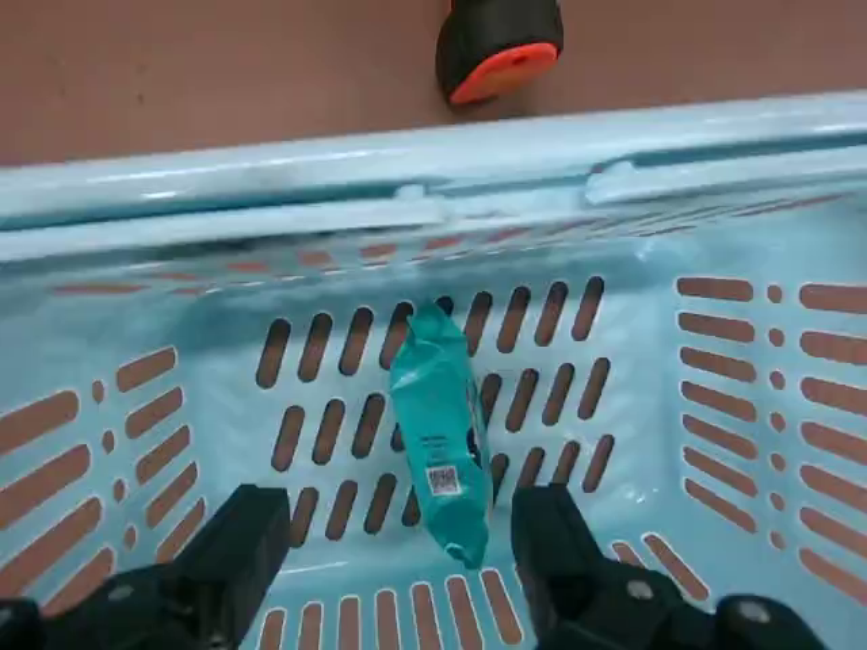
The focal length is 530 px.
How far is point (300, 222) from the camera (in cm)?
10.0
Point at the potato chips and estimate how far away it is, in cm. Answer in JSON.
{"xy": [442, 454], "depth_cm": 25.0}
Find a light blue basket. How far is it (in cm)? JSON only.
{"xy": [405, 161], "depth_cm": 9.9}
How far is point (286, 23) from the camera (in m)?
0.254
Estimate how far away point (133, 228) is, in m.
0.095
